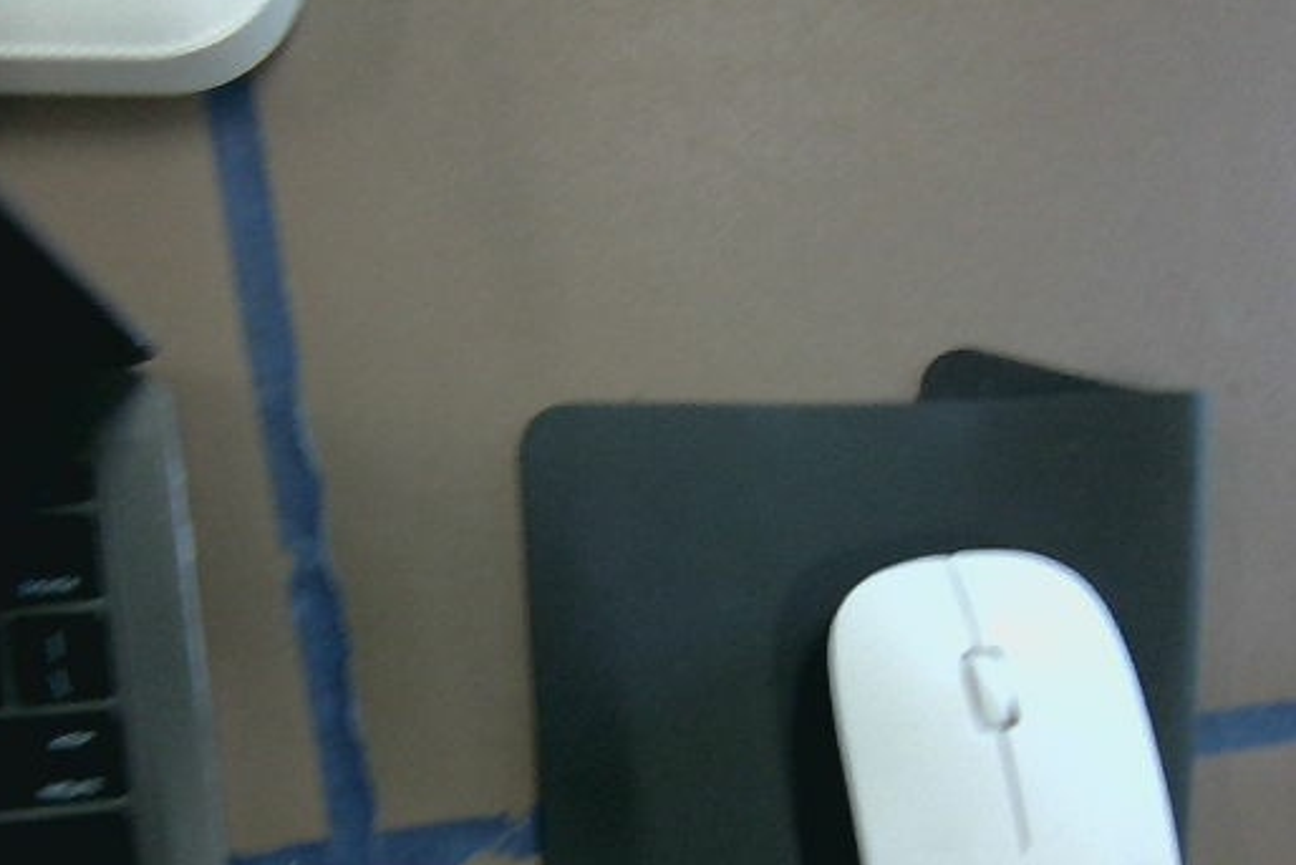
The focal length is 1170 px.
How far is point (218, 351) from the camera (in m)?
0.23
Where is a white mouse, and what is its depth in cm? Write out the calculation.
Position in the image: (1004, 775)
Opposite edges: (860, 863), (1168, 808)
Span in the image = √((1168 - 860)² + (863 - 808)²) = 313 px
Physical span ≈ 6.0 cm
Distance = focal length · physical span / span in the image = 1170 · 6.0 / 313 = 22.4 cm
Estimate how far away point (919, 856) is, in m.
0.22
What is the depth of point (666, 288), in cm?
24.2
